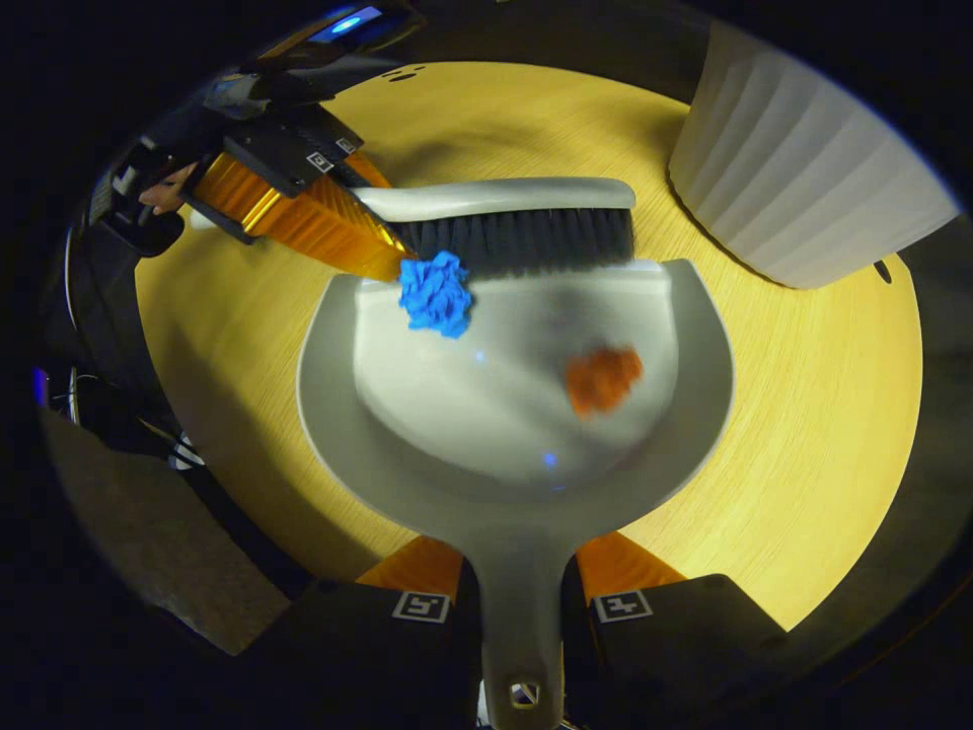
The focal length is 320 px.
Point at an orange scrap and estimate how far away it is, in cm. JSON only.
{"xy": [602, 379], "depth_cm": 16.5}
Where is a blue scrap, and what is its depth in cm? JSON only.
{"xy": [436, 294], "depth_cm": 16.0}
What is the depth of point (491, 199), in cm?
13.4
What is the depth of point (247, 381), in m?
0.189
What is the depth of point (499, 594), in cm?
8.1
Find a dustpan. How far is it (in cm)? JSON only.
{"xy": [436, 426], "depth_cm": 16.0}
